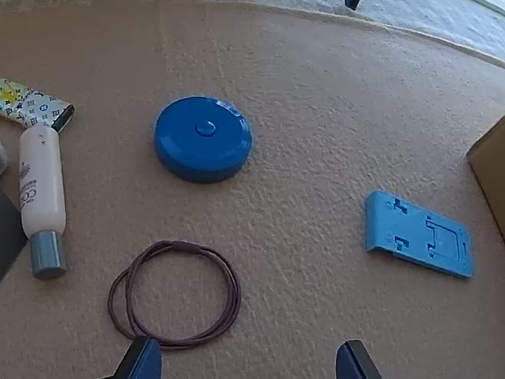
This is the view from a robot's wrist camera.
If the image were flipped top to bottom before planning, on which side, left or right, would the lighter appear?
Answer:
Left
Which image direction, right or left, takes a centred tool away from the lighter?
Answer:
Right
